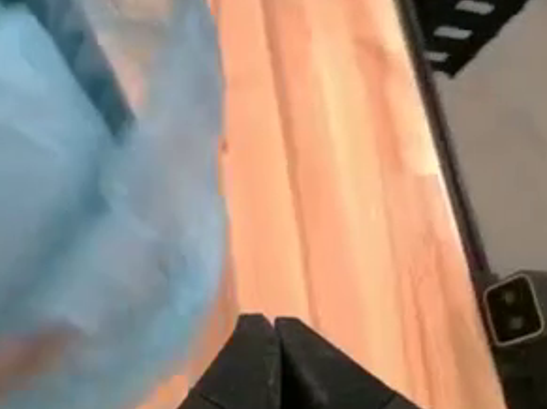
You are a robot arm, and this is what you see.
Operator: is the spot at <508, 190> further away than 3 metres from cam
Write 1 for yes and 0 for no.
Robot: 0
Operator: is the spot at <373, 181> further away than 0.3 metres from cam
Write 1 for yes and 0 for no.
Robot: 1
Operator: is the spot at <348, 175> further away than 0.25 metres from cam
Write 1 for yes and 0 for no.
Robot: 1
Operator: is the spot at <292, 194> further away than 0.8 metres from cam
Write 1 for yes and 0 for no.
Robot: 0
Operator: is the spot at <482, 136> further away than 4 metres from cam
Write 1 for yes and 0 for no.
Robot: 0
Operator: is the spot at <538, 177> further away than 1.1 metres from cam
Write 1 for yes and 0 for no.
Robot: 1
